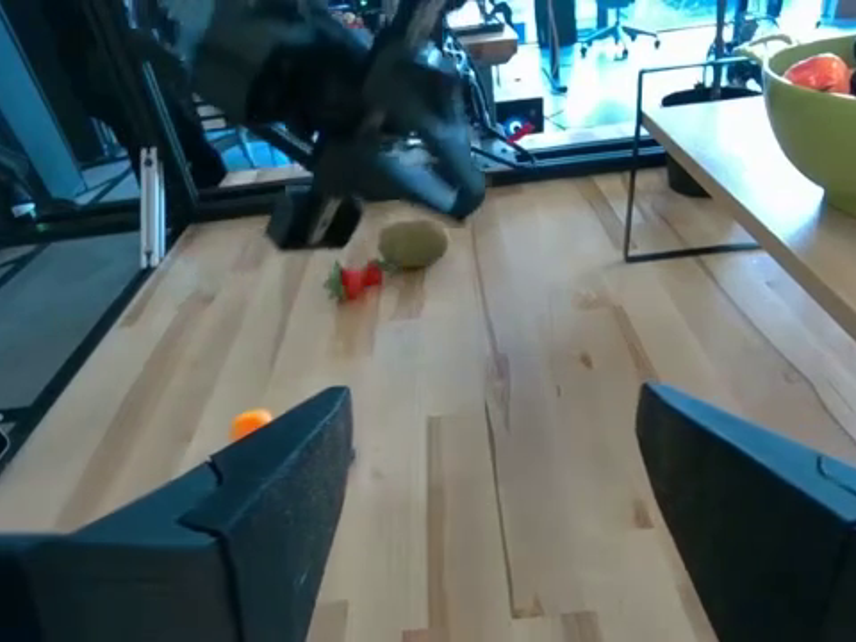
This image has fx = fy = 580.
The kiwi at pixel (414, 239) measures 48mm across.
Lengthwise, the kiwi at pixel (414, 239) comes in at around 70mm.
